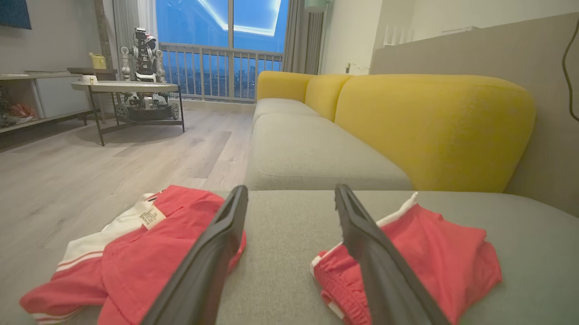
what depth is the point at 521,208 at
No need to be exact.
50 centimetres
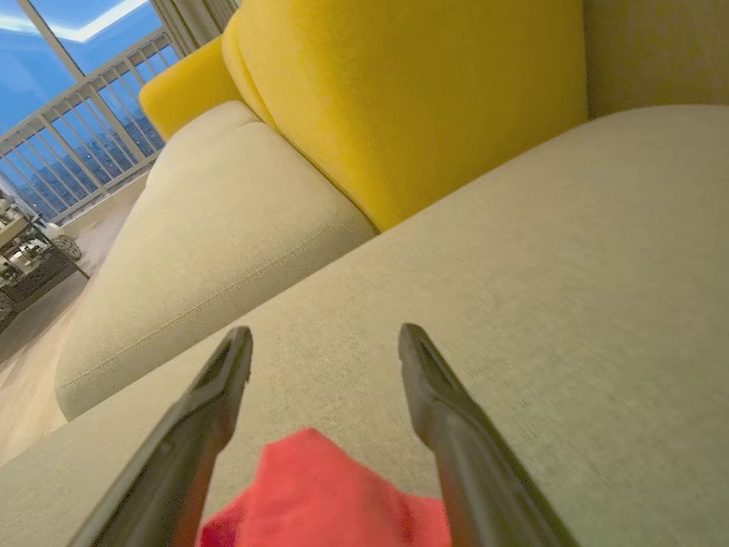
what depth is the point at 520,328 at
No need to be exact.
24 centimetres
